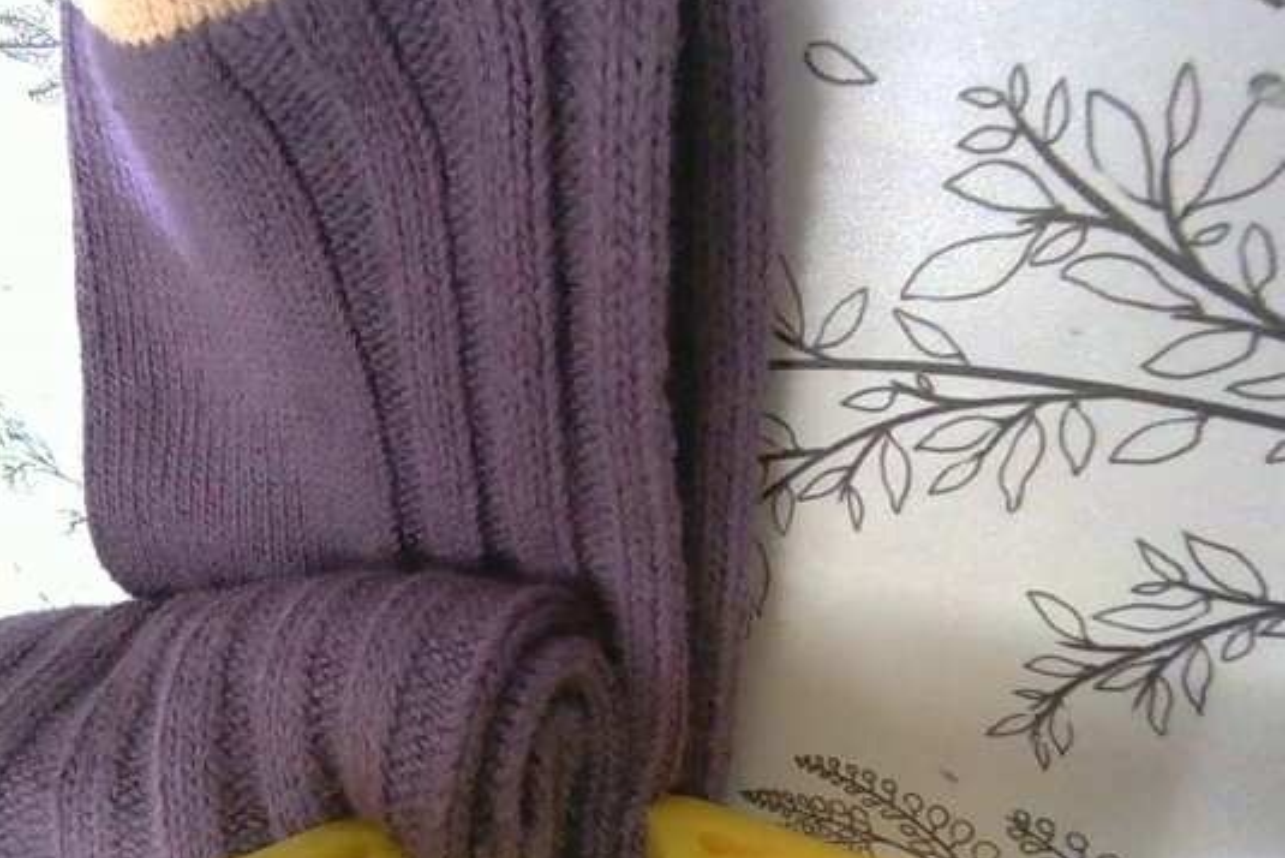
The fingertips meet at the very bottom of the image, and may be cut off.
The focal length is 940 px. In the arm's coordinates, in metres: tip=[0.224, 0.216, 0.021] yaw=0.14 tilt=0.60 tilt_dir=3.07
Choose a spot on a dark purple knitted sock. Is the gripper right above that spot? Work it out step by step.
Dark purple knitted sock: pixel (423, 179)
Going straight down, the gripper lands at: (535, 842)
Offset right in the image ≈ -0.009 m
Offset up in the image ≈ 0.063 m
Image right, in the arm's axes = (cos(yaw), sin(yaw)) = (cos(0.14), sin(0.14)) = (0.990, 0.140)
Image up, in the arm's axes = (-sin(yaw), cos(yaw)) = (-0.140, 0.990)
Move = offset right × image right + offset up × image up = -0.009 × (0.990, 0.140) + 0.063 × (-0.140, 0.990) = (-0.018, 0.061) m
New position = tip + move = (0.224, 0.216) + (-0.018, 0.061) = (0.206, 0.277) m
Length of the move = √((-0.018)² + 0.061²) = 0.064 m
Lined up (within 0.02 m)? 0.064 ≥ 0.02, so no
